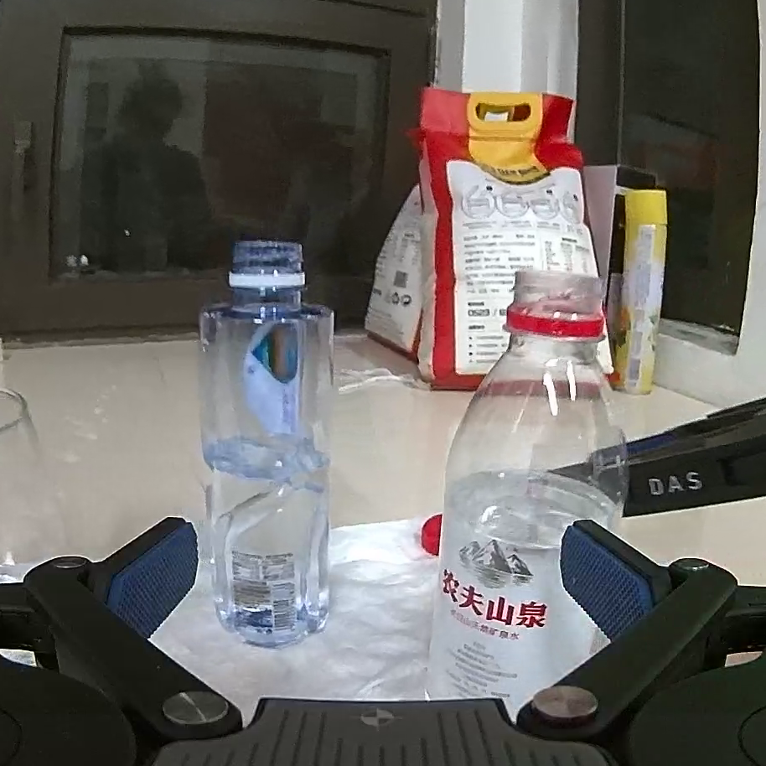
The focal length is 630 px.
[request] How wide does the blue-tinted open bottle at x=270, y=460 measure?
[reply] That'd be about 53 mm.
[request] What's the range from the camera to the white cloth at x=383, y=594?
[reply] 307 mm or so.
